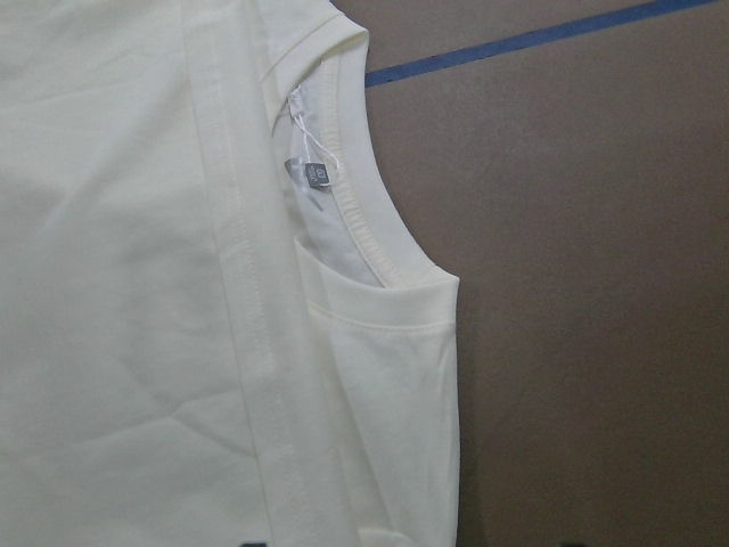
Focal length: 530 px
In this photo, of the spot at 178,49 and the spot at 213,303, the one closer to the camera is the spot at 213,303.
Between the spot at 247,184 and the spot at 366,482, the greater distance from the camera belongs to the spot at 247,184.
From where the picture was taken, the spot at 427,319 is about 26 cm away.
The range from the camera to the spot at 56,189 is 31 cm.
